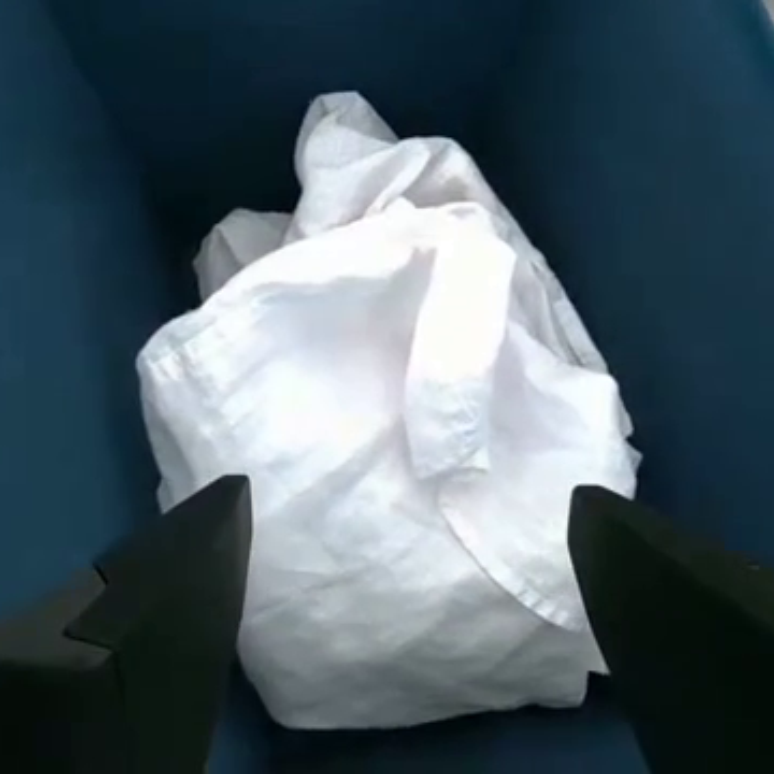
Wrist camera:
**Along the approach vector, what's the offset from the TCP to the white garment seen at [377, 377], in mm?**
176

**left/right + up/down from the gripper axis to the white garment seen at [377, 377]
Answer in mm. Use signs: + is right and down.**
(1, 40)

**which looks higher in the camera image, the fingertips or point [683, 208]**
point [683, 208]

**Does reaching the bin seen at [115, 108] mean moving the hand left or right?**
left

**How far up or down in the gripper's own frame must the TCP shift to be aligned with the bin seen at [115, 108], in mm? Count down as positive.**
-66

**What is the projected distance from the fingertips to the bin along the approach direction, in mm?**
282

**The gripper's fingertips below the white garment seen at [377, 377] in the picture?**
yes

